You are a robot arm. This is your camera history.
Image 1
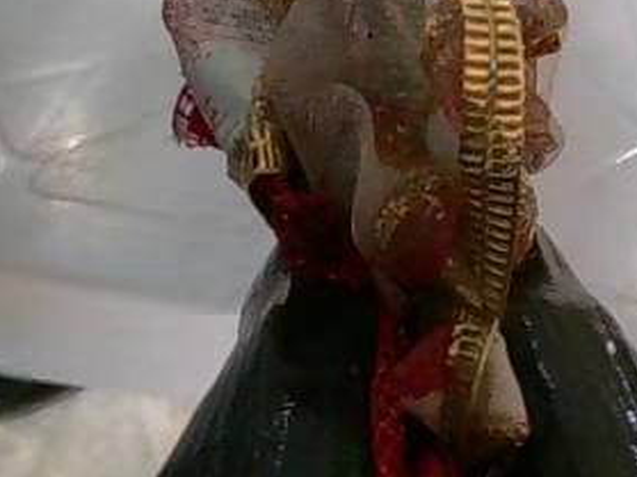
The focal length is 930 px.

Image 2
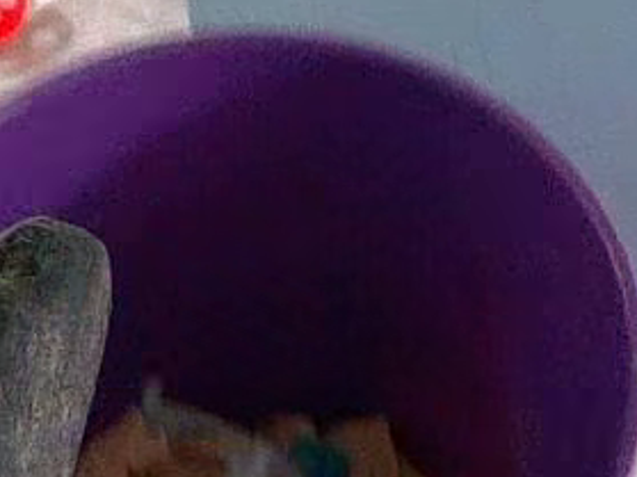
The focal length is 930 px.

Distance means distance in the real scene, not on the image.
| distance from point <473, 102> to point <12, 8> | 111.1 centimeters |
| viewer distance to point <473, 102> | 36.1 centimeters |
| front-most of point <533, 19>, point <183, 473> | point <533, 19> |
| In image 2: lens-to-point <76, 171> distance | 39.7 centimeters |
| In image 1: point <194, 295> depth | 24.6 centimeters |
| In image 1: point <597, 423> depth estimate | 6.2 centimeters |
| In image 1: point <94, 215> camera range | 27.3 centimeters |
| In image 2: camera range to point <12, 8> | 131.3 centimeters |
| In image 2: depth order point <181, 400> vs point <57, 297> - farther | point <181, 400> |
